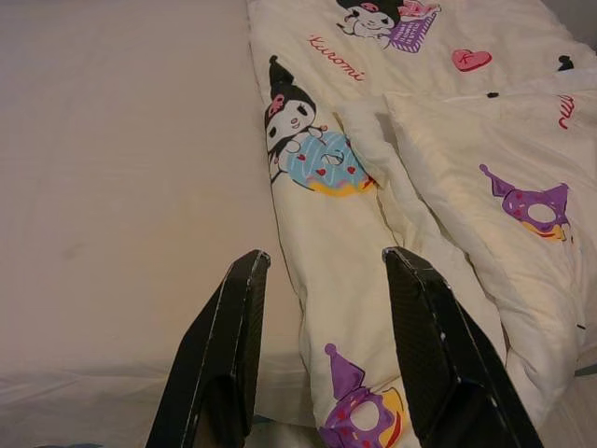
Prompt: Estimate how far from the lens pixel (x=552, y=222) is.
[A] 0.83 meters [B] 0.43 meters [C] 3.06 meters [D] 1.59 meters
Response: [B] 0.43 meters

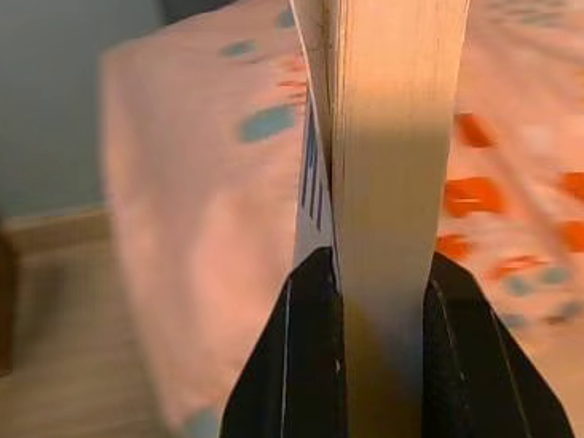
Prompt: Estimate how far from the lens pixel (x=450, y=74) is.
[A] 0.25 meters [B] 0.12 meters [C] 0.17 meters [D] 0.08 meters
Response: [D] 0.08 meters

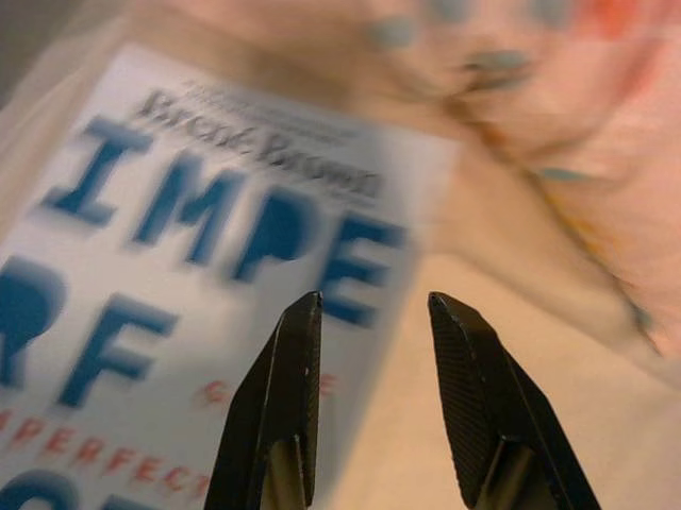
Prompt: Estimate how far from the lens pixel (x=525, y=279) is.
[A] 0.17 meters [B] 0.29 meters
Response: [B] 0.29 meters

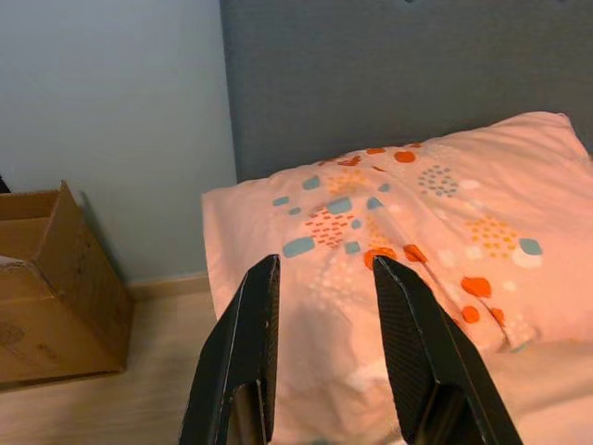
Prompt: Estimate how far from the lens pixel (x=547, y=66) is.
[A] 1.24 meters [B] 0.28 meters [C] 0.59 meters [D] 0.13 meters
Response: [C] 0.59 meters

